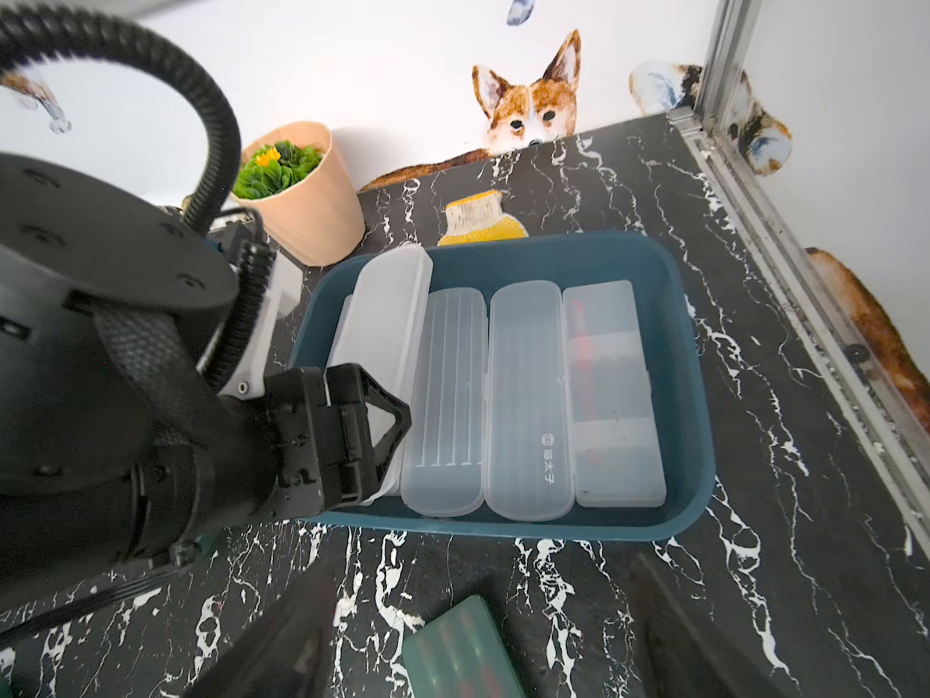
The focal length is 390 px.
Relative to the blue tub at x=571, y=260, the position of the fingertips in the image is lower.
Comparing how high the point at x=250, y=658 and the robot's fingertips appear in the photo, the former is lower.
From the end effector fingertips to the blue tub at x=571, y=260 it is 33 centimeters.
